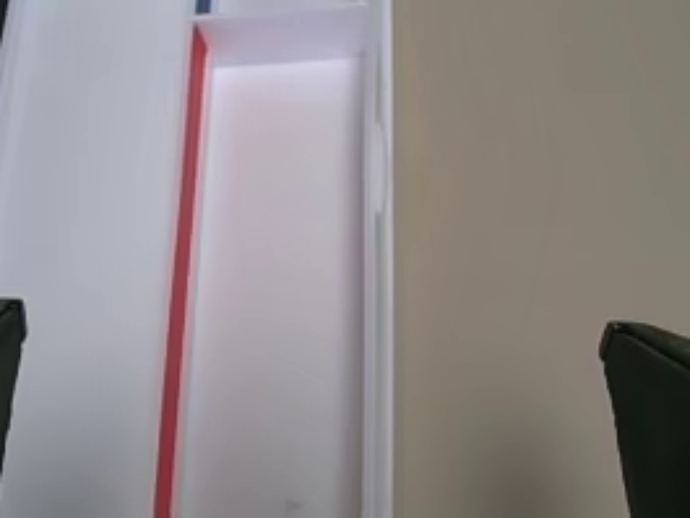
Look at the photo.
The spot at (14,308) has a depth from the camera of 5in.
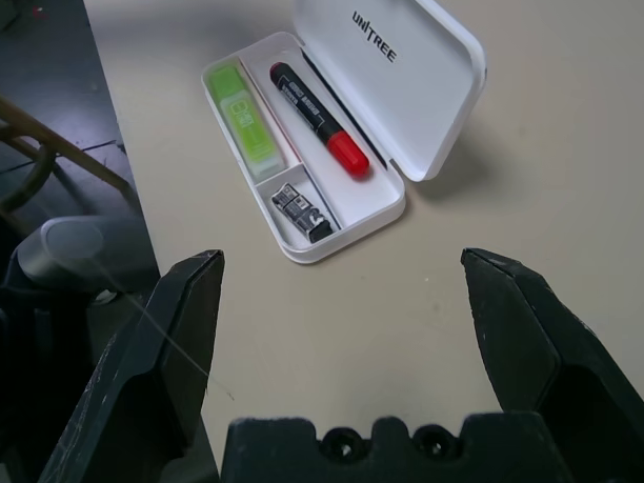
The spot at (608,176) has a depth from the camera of 10in.
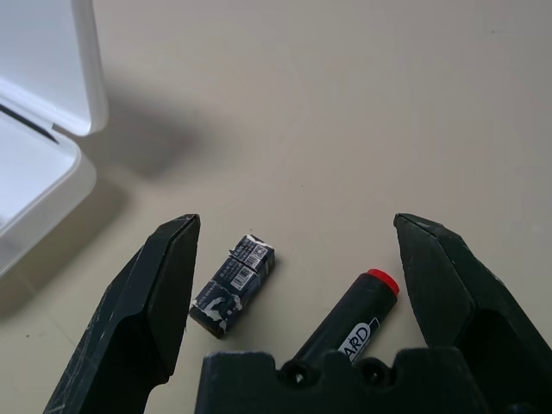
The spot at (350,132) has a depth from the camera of 8in.
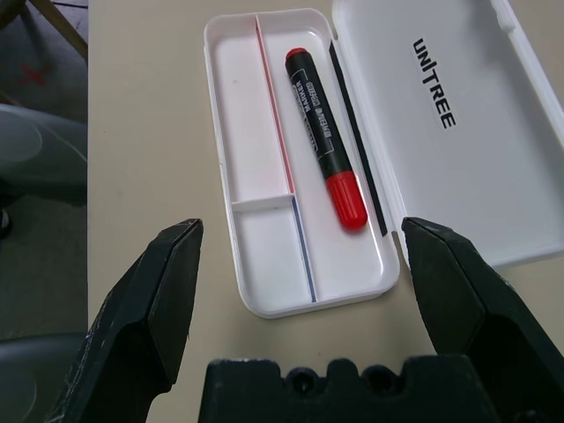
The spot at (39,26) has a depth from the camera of 49in.
